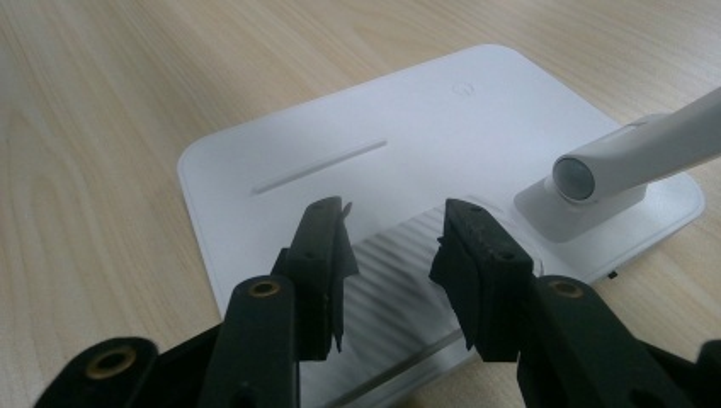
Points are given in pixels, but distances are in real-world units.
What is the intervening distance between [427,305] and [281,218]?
0.061 m

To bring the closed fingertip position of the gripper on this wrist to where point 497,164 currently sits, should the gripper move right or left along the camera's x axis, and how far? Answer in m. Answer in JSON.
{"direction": "right", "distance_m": 0.045}

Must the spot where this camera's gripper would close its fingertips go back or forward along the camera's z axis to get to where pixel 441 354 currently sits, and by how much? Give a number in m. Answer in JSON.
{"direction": "back", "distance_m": 0.022}

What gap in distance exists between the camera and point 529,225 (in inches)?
4.51

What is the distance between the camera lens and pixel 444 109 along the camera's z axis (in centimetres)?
16.1

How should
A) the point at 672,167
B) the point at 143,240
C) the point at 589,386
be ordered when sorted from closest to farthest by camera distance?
the point at 589,386, the point at 672,167, the point at 143,240

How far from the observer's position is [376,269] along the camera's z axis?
0.325 feet

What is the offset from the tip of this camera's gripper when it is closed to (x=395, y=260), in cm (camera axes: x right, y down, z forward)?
(0.1, 0.7, -1.2)

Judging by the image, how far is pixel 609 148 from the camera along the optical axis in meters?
0.097

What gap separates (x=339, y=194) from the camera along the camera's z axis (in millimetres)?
137

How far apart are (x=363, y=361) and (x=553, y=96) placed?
0.480ft

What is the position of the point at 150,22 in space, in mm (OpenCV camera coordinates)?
(-125, -109, 219)

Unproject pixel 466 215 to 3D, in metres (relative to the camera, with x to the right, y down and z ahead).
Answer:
(0.026, 0.002, 0.090)

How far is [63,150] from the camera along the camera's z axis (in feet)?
0.535

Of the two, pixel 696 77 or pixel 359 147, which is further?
pixel 696 77

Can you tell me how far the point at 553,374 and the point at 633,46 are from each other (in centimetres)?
22.7

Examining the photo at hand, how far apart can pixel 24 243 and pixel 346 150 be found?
0.414ft

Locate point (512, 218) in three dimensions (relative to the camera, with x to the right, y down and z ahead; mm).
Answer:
(48, 4, 116)

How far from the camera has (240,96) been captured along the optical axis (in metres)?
0.183

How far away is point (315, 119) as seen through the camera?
156 millimetres

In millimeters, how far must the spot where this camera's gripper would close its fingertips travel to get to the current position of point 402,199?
16

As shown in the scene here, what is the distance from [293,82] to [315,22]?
55 mm

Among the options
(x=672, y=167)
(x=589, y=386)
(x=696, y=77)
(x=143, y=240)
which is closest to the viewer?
(x=589, y=386)

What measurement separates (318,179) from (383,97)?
52 mm

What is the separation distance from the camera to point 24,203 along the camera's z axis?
147 mm

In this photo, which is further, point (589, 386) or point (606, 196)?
point (606, 196)
